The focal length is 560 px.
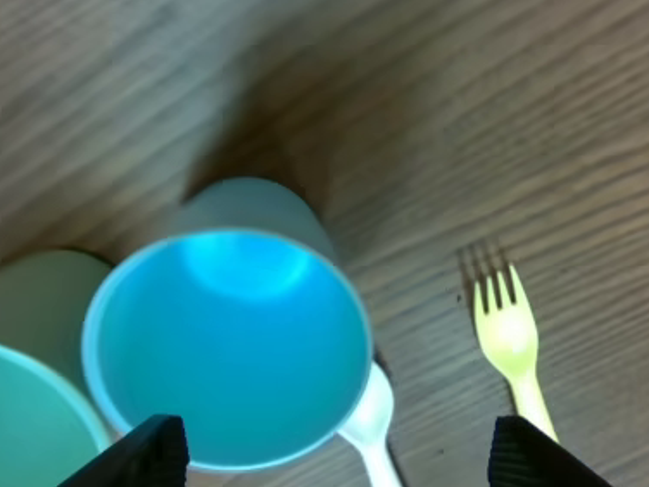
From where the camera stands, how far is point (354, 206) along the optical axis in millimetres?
223

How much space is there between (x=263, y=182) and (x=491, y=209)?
92mm

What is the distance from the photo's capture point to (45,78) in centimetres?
19.8

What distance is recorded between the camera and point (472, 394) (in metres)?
0.261

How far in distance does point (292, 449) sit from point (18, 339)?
0.269ft

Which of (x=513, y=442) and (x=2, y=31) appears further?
(x=2, y=31)

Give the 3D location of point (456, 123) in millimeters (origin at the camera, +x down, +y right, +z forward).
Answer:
(-46, 50, 212)

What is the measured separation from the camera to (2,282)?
7.73 inches

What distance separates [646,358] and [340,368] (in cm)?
17.0

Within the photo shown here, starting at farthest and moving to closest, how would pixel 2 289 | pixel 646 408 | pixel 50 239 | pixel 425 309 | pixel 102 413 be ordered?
pixel 646 408 → pixel 425 309 → pixel 50 239 → pixel 2 289 → pixel 102 413

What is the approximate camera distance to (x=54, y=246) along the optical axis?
222 mm

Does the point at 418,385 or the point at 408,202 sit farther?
the point at 418,385

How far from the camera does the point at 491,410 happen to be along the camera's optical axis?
265 mm

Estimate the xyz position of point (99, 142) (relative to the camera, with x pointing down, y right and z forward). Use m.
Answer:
(-0.037, -0.083, 0.208)

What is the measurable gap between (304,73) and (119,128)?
71 millimetres

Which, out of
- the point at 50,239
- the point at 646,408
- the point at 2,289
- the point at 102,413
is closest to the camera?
the point at 102,413

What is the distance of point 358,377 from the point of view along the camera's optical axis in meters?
0.158

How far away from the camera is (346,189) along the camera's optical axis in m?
0.220

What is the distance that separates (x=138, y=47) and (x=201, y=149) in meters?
0.041

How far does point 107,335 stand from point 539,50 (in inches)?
6.90

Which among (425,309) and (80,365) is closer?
(80,365)

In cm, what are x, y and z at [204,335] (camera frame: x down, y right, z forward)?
(3.4, -4.4, 20.5)

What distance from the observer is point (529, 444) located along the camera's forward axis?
0.258 ft
